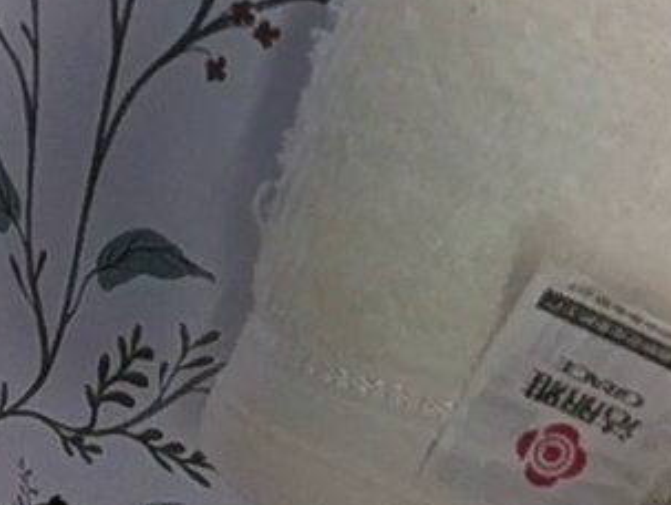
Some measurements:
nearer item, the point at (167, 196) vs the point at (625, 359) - the point at (625, 359)
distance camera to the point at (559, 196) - 3.4 in
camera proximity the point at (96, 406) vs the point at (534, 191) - the point at (534, 191)
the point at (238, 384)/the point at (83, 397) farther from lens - the point at (83, 397)
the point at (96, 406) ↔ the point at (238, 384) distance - 1.8 in
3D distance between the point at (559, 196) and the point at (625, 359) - 0.9 in
